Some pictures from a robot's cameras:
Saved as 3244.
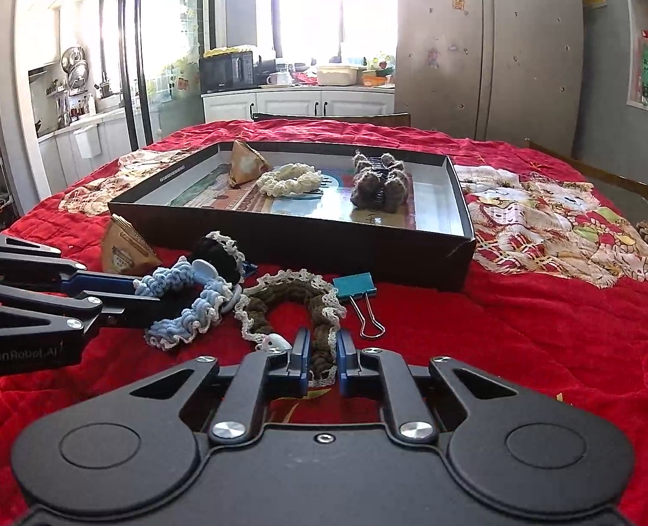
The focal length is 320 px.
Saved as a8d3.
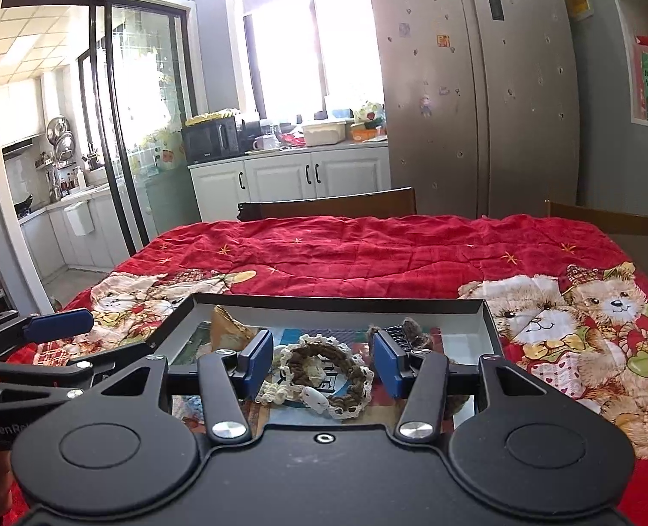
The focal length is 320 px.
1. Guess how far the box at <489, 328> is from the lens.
25.2 centimetres
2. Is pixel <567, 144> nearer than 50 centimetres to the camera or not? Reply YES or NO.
NO
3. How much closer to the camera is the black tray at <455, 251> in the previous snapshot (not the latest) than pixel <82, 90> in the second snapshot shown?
231.2 centimetres
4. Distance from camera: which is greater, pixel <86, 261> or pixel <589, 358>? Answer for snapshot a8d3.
pixel <86, 261>
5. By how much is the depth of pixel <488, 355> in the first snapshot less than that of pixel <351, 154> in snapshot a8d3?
155.1 centimetres
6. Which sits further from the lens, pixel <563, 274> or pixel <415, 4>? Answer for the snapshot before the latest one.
pixel <415, 4>
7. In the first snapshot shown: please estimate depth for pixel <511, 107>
114.4 centimetres
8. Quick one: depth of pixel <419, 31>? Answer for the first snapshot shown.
109.7 centimetres
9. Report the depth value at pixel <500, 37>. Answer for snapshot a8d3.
92.7 centimetres
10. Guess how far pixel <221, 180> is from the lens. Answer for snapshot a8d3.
199.6 centimetres
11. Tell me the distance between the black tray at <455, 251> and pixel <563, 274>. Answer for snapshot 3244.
12.7 centimetres
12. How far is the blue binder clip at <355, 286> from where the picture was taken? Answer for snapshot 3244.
20.6 centimetres
